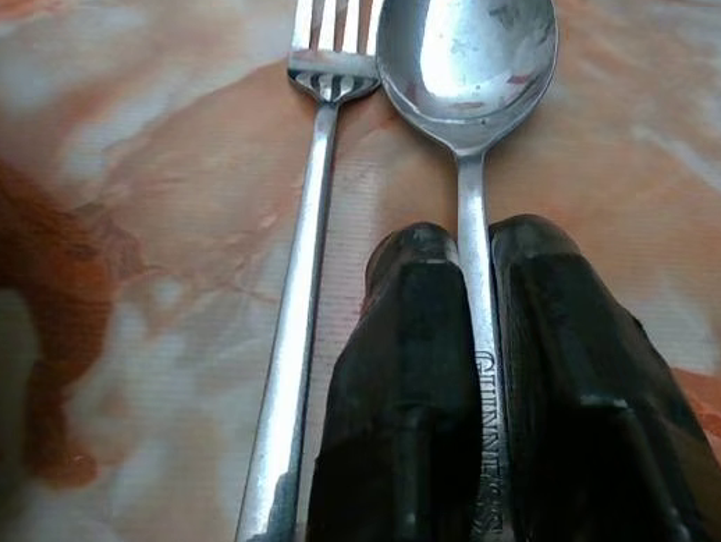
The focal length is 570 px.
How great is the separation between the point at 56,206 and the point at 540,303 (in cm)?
10.2

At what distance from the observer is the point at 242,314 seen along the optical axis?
11.1 centimetres

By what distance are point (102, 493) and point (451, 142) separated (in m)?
0.095

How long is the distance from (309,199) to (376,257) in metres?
0.025

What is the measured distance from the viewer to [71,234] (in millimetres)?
118

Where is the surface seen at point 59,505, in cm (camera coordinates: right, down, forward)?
(-4.8, 3.7, 9.5)

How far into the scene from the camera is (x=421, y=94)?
0.131 meters

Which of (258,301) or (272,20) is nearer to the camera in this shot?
(258,301)

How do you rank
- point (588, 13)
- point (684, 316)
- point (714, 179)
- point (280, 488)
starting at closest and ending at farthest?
point (280, 488) < point (684, 316) < point (714, 179) < point (588, 13)

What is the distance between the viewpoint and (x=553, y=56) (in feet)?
0.407

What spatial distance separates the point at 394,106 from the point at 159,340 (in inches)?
2.98

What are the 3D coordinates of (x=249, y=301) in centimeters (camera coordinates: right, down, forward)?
(-2.2, 0.6, 11.3)

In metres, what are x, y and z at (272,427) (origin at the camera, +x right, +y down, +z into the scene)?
(-0.015, 0.027, 0.099)

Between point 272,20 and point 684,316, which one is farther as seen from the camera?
point 272,20

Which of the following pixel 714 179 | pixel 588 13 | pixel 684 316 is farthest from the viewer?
pixel 588 13

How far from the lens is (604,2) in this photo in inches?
6.85

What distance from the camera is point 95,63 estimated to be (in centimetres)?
14.4

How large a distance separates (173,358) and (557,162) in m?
0.095

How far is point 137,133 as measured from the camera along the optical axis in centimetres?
13.3

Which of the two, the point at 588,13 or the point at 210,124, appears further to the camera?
the point at 588,13

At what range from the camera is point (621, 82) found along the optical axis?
152 millimetres

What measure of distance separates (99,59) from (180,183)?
4.7cm

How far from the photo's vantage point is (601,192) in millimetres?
130
